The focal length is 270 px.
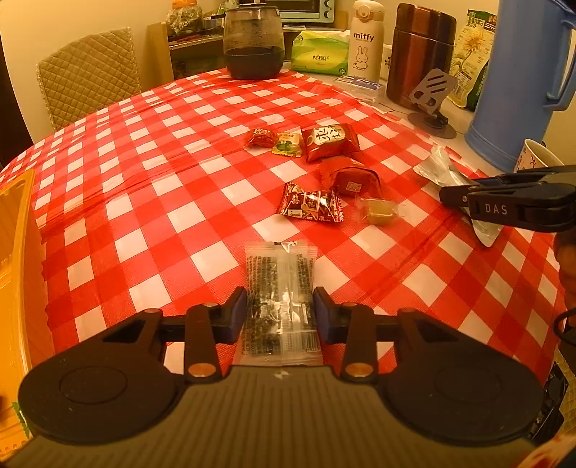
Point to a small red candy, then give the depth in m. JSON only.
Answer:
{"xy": [260, 137], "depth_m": 0.292}

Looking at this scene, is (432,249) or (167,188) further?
(167,188)

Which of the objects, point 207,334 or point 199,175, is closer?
point 207,334

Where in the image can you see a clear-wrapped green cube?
(378, 213)

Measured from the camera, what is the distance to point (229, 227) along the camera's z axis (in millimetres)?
218

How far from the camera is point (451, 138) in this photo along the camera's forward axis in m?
0.35

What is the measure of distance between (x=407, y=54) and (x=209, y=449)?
1.732 feet

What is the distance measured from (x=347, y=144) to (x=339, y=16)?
1307 mm

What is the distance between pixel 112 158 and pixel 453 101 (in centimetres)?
68.6

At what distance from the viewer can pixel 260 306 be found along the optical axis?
147mm

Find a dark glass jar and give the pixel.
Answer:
[254, 40]

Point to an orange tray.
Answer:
(14, 252)

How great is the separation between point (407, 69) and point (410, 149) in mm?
202

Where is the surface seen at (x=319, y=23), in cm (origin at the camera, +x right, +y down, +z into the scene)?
(19.8, -104.5, 107.3)

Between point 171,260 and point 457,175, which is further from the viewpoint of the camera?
point 457,175

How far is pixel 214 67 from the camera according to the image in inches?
48.74

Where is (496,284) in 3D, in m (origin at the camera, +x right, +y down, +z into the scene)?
(0.187, 0.050, 0.172)

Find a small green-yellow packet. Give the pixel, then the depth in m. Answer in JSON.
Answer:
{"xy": [287, 145], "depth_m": 0.288}

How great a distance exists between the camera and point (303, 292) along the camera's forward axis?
0.15m

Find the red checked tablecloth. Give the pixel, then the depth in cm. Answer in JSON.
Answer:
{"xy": [144, 180], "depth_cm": 26.4}

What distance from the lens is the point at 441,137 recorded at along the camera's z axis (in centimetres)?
34.6

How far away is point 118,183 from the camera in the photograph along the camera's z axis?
0.862ft

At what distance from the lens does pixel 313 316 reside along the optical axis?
0.14 metres
